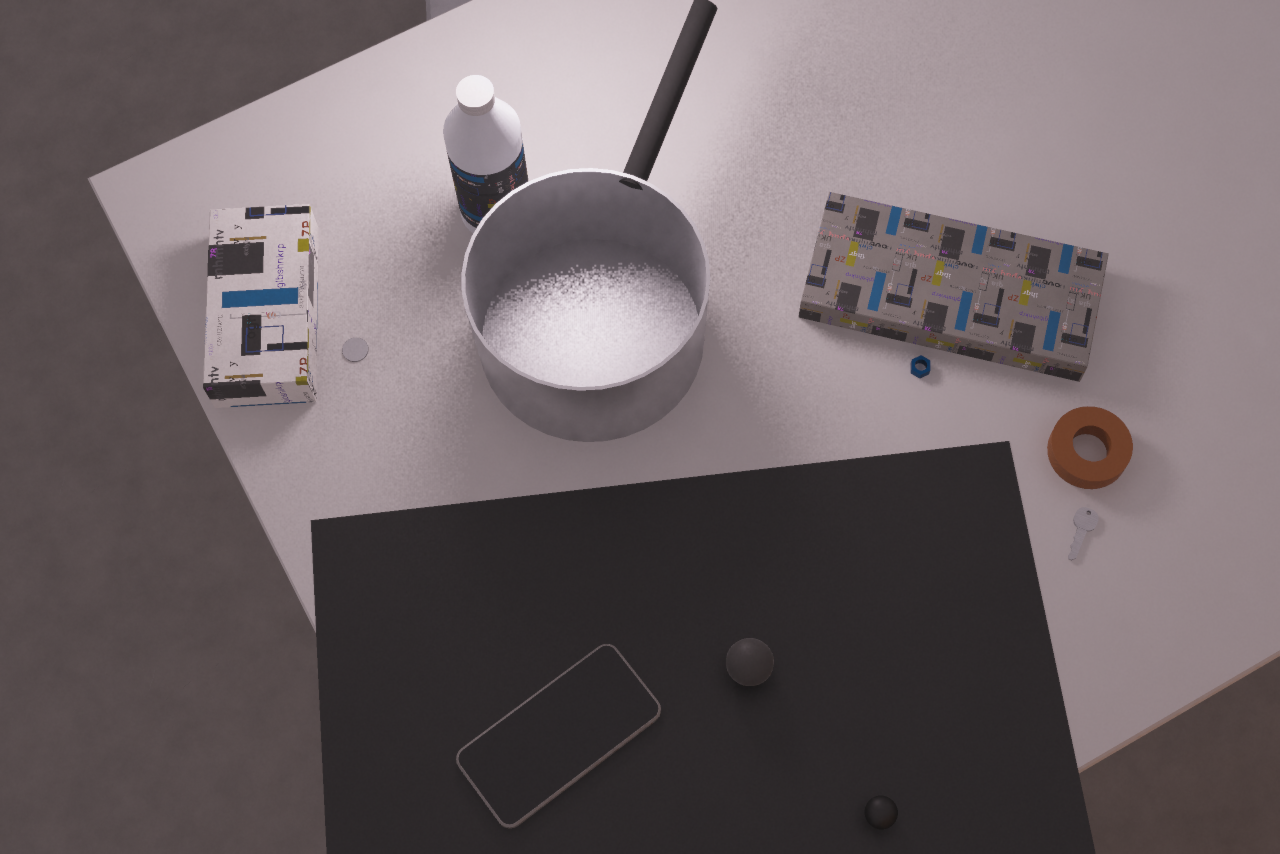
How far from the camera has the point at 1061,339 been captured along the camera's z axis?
150.8 cm

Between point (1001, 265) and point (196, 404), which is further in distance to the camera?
point (196, 404)

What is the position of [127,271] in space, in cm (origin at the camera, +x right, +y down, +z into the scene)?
(-74.9, -22.7, 263.1)

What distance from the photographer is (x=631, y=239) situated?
1.571 meters

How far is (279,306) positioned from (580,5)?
0.417 metres

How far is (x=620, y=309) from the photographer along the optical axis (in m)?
1.557

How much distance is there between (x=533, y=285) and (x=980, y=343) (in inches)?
15.20

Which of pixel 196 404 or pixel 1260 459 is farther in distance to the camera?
pixel 196 404

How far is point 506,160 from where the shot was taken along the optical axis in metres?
1.478

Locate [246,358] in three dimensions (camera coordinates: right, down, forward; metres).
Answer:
(-0.328, -0.057, 1.500)

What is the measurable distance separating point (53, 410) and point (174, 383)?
173 millimetres

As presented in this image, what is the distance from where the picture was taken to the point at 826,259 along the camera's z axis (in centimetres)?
154.0

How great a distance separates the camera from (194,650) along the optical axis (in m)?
2.410

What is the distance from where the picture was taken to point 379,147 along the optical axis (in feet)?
5.339

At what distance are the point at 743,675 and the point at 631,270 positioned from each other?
0.380 metres

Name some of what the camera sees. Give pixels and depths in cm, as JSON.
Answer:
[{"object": "box", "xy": [261, 306], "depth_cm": 151.8}, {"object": "phone", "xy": [558, 735], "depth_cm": 141.0}]

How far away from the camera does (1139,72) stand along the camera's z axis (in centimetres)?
164.4

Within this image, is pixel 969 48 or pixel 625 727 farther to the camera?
pixel 969 48
